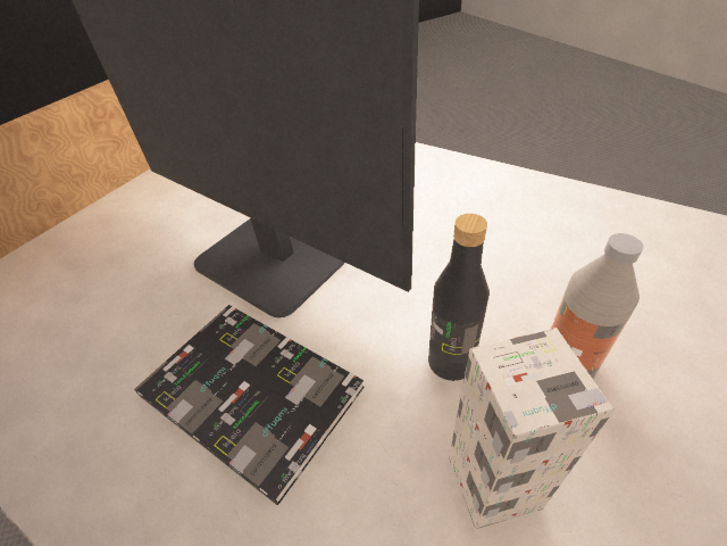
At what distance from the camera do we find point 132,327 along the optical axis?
64.7 cm

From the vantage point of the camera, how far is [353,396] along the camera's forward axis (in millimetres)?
537

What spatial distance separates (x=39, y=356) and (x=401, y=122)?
0.60 m

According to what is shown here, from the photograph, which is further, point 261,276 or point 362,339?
point 261,276

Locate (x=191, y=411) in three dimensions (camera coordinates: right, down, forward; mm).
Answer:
(-209, 167, 525)

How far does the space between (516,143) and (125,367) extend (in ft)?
7.18

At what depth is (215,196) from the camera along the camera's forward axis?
0.69m

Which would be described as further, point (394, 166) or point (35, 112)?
point (35, 112)

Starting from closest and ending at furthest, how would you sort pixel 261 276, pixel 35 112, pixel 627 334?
pixel 627 334, pixel 261 276, pixel 35 112

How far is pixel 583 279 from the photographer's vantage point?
44.4 centimetres

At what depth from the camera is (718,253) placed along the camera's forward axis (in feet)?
2.23

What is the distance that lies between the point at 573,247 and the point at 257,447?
0.57m

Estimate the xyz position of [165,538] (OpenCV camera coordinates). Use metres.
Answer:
(-0.203, 0.272, 0.444)

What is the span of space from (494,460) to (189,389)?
1.266 ft

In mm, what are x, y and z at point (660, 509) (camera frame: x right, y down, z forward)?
(299, 237, 435)

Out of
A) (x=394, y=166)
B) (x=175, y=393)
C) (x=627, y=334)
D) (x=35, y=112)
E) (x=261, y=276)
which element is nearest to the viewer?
(x=394, y=166)

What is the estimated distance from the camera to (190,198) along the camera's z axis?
879 mm

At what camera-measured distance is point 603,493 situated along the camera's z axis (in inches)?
17.65

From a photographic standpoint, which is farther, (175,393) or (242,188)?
(242,188)

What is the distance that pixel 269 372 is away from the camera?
1.826ft

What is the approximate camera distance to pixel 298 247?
2.416ft

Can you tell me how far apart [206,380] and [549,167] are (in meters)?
2.01

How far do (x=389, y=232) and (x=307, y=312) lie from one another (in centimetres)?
21.9
